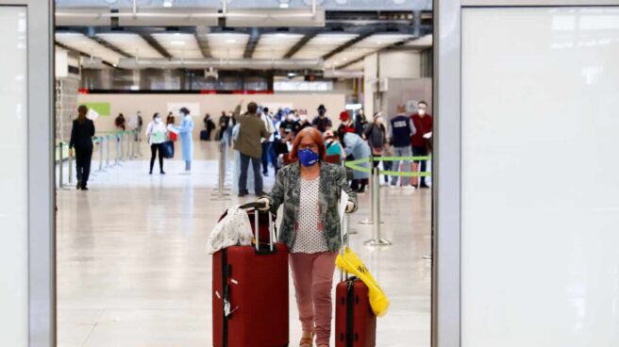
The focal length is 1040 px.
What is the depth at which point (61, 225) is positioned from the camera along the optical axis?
14742mm

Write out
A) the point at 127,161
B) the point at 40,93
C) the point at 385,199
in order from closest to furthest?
the point at 40,93
the point at 385,199
the point at 127,161

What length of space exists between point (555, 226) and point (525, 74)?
719 mm

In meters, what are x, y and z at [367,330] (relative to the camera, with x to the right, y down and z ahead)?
(0.35, 0.96, 6.31)

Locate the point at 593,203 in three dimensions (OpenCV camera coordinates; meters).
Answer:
(1.31, 0.14, 4.79)

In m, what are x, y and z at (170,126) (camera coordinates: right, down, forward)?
(-3.97, -1.33, 29.58)

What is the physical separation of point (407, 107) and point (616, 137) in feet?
103

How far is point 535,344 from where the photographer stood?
15.9 ft

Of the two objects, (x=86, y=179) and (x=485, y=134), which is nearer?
(x=485, y=134)

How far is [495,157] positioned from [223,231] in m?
2.49

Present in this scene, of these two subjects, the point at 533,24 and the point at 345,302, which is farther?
the point at 345,302

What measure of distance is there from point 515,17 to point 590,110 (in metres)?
0.55

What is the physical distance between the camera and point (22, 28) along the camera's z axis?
4633 millimetres

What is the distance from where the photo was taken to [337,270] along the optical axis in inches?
428

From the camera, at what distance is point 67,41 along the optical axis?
3834 centimetres

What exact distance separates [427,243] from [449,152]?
8448 millimetres

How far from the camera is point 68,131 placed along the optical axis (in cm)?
3391

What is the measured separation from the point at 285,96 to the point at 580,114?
147 ft

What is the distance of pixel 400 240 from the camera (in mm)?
13250

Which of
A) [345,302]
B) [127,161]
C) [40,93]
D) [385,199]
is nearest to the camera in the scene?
[40,93]

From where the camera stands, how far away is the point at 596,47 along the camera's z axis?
15.4 ft

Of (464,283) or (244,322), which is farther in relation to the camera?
(244,322)

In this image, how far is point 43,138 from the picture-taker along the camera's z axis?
4652 millimetres
